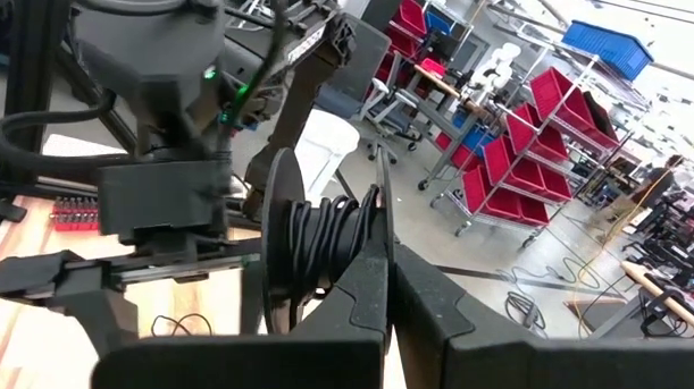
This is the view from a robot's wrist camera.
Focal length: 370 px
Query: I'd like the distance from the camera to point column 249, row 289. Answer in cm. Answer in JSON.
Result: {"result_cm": 22.1}
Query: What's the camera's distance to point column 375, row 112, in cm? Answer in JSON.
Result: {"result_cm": 368.0}
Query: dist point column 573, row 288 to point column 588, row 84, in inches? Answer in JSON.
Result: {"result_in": 75.5}
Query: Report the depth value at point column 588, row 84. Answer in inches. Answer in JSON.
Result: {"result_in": 117.5}
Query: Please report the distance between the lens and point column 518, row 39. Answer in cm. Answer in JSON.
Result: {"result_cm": 478.2}
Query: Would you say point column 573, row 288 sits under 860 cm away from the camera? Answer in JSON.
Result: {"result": true}
